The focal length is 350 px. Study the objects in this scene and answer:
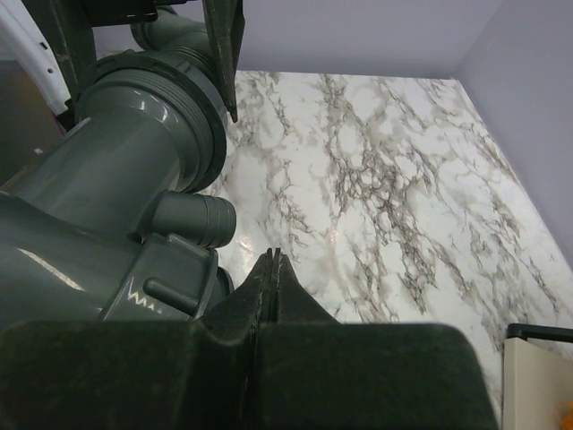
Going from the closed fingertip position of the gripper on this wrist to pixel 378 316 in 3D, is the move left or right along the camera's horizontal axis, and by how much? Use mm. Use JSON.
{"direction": "right", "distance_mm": 140}

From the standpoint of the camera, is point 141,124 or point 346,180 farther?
point 346,180

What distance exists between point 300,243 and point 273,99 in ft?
1.064

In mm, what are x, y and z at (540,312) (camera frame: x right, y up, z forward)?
(420, -159, 581)

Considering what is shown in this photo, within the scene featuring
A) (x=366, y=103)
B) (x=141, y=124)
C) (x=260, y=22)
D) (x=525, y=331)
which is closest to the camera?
(x=141, y=124)

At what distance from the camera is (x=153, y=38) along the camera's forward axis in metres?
0.215

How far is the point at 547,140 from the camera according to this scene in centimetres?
68.1

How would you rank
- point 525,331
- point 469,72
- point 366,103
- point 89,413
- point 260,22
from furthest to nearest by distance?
point 469,72
point 366,103
point 260,22
point 525,331
point 89,413

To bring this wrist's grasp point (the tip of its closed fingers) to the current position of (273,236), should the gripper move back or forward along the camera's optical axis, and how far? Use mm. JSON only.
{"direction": "forward", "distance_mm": 411}

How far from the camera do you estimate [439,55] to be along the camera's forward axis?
0.845 metres

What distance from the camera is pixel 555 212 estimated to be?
67.6cm

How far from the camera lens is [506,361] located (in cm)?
51.3

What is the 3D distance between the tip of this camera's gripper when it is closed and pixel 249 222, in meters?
0.419

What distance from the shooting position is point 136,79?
16.4 centimetres

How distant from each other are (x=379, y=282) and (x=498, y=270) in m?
0.229

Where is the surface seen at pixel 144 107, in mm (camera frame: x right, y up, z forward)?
(-67, 51, 163)

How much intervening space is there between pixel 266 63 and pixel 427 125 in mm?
381

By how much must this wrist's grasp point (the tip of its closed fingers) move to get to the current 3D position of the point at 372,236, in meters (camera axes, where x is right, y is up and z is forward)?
(0.148, -0.013, 0.446)

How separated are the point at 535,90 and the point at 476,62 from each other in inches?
7.33

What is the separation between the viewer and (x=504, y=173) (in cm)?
73.8

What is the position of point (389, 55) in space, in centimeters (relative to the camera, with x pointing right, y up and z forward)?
(23.5, 37.8, 82.1)

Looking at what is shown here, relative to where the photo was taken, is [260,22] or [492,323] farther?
[260,22]

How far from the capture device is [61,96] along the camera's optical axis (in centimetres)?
42.5

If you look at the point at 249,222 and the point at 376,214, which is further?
the point at 376,214

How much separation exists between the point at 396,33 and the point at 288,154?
39.5cm

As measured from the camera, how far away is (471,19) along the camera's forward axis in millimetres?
775

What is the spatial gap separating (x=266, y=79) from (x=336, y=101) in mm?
156
